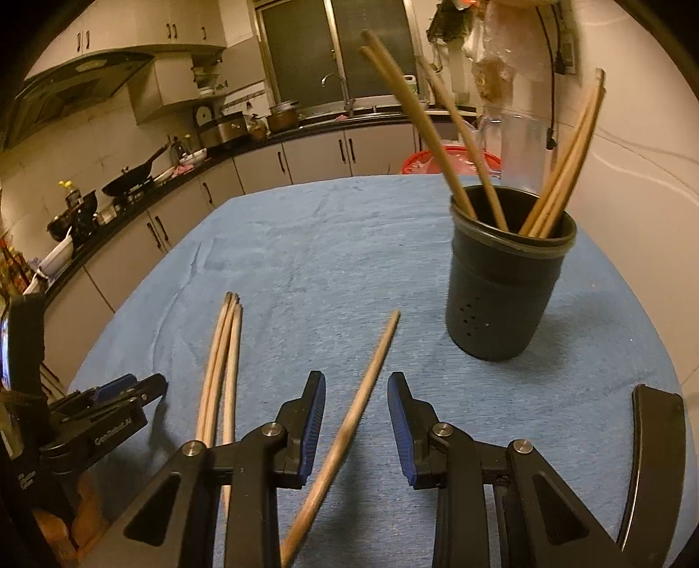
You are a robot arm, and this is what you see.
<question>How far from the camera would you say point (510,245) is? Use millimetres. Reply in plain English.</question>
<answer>Depth: 111 millimetres.</answer>
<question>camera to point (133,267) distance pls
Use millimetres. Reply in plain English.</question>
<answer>Maybe 805 millimetres.</answer>
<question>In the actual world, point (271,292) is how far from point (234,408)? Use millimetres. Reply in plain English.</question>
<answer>Roughly 129 millimetres in a straight line.</answer>
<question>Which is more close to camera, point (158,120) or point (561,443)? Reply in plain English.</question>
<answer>Pretty sure it's point (561,443).</answer>
